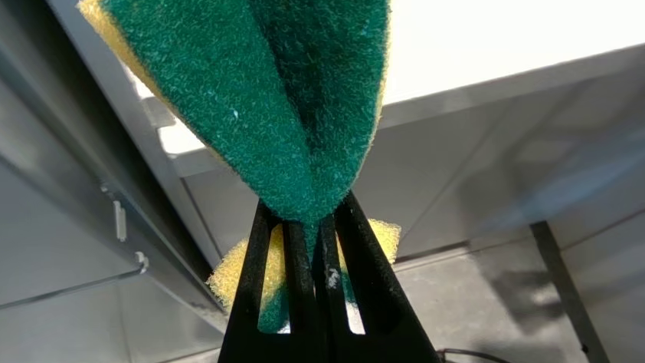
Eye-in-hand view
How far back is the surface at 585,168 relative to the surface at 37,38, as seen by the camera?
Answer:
55.0 cm
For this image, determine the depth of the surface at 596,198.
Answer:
95.8 cm
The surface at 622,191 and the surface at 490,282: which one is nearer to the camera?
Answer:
the surface at 622,191
